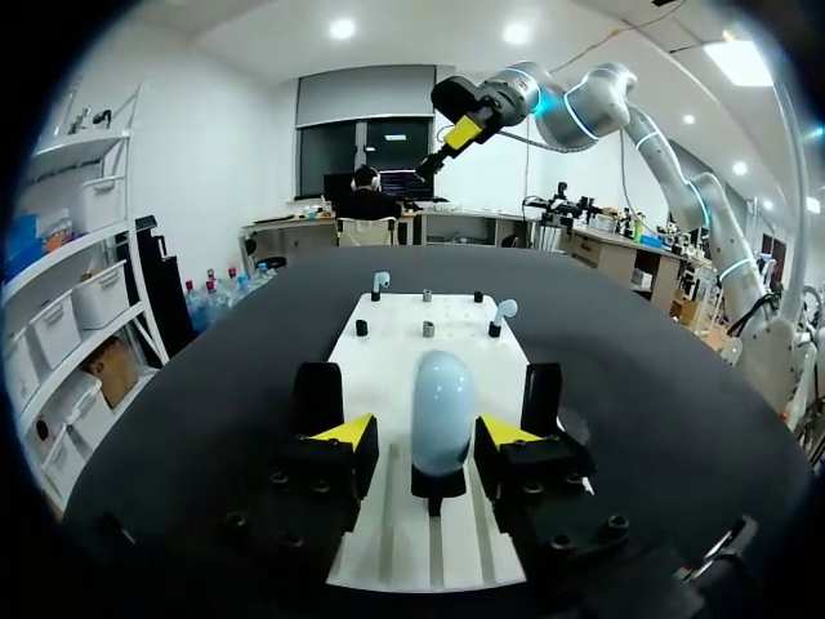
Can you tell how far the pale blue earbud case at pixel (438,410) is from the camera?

Somewhere near 9 cm.

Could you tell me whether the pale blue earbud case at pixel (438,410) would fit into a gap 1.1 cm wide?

No

